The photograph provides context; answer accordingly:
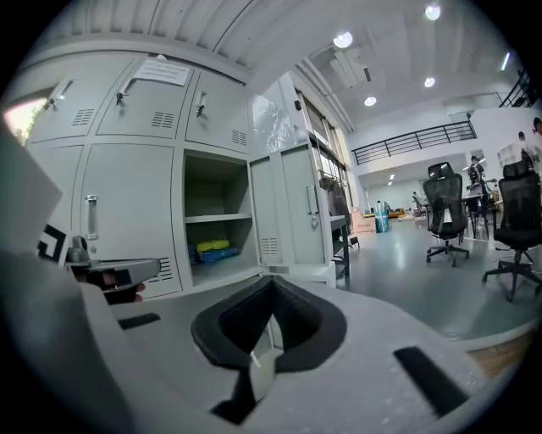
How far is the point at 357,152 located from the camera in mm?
4515

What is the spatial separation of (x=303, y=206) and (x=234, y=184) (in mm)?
435

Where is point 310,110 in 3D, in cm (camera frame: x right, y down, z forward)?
(115.1, -317.5, 324.9)

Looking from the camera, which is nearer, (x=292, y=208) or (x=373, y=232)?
(x=292, y=208)

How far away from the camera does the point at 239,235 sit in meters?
0.665

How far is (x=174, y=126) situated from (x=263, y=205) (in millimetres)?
416

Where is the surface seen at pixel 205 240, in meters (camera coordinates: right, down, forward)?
(-0.404, 0.162, 0.699)

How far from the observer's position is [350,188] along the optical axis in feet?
13.467

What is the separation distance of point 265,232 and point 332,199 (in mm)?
1767

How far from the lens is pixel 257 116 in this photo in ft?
2.012

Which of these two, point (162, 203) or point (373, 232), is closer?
point (162, 203)

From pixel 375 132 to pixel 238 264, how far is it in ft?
21.264

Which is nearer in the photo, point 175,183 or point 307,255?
point 175,183

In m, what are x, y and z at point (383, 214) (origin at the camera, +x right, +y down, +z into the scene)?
(3.221, 0.054, 3.060)

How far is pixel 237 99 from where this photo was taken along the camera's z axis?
483 mm

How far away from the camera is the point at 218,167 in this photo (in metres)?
0.505

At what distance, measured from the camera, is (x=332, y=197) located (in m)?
1.930

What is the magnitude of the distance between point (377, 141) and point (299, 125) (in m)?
4.524

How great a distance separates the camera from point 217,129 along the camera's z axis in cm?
40.8

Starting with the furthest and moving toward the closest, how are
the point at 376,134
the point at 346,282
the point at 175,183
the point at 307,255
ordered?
the point at 376,134
the point at 346,282
the point at 307,255
the point at 175,183

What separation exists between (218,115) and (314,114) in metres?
4.464

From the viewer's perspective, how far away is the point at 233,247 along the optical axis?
718mm

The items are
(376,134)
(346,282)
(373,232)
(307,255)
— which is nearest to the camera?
(307,255)
